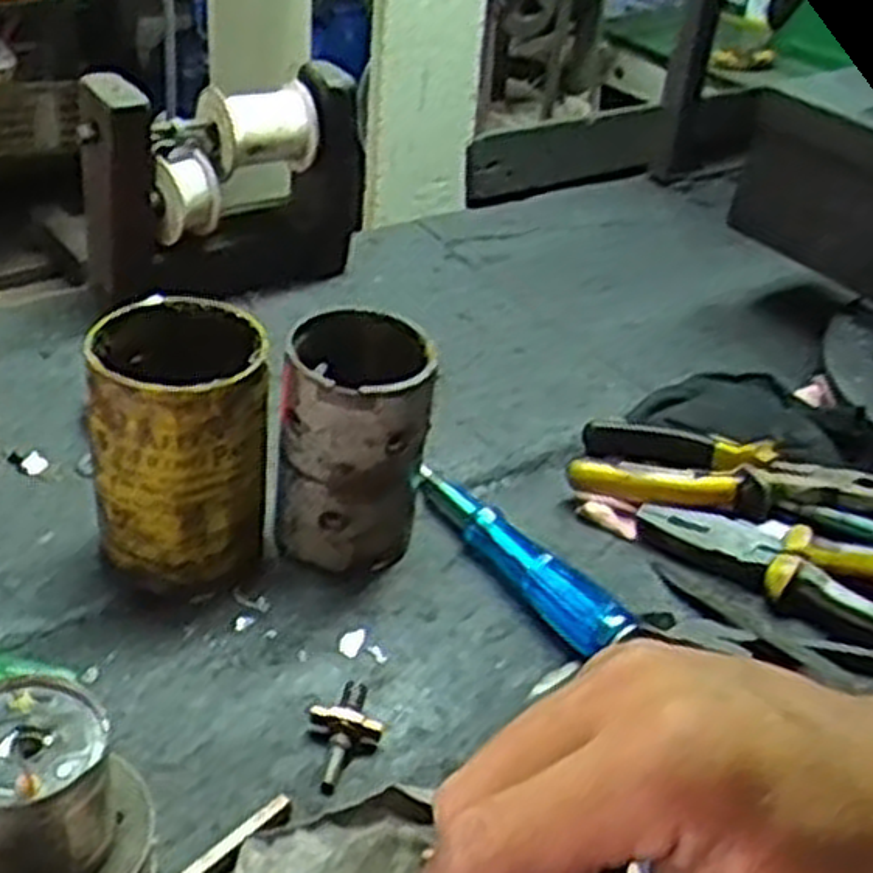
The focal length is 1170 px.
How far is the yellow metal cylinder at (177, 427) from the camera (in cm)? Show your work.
Edges: (175, 295), (175, 594)
Physical size ≈ 13.3 cm
Size in pixels = 594 - 295 = 299 px
Depth = focal length * physical size / size in pixels = 1170 * 13.3 / 299 = 52.0 cm
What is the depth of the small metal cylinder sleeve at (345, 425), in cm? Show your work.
Edges: (368, 309), (332, 574)
Physical size ≈ 12.3 cm
Size in pixels = sqrt((368 - 332)^2 + (574 - 309)^2) = 267 px
Depth = focal length * physical size / size in pixels = 1170 * 12.3 / 267 = 53.9 cm
